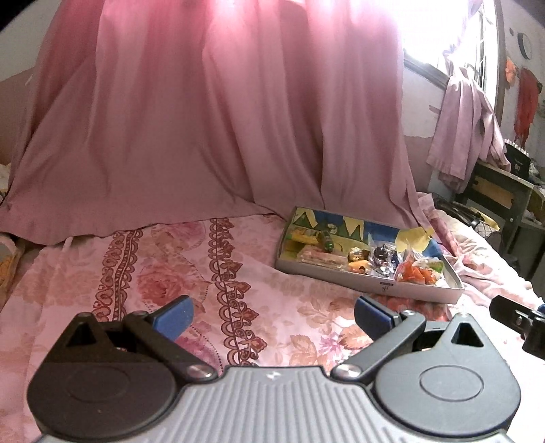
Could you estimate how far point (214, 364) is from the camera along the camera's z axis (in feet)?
0.79

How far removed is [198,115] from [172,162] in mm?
130

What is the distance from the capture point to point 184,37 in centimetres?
43.7

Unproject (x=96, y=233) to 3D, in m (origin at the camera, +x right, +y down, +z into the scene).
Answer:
(-0.322, -0.007, 0.375)

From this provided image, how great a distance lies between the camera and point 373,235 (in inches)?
23.01

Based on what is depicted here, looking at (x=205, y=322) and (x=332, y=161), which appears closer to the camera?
(x=205, y=322)

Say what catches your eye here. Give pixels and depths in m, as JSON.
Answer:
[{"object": "tray", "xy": [426, 293], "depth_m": 0.370}]

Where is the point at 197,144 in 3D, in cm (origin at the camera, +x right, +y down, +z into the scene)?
(-19.1, -22.8, 57.4)

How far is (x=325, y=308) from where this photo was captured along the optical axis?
0.36m

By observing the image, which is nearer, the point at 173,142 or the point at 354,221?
the point at 173,142

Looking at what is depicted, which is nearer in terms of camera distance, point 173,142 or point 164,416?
point 164,416

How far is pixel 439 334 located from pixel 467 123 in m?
1.04

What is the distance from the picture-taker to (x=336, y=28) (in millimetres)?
453

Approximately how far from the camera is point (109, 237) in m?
0.39

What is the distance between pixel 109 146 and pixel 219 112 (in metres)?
0.26

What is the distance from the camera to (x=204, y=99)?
0.51 m

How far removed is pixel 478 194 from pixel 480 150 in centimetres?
19.9

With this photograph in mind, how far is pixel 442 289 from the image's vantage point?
360mm
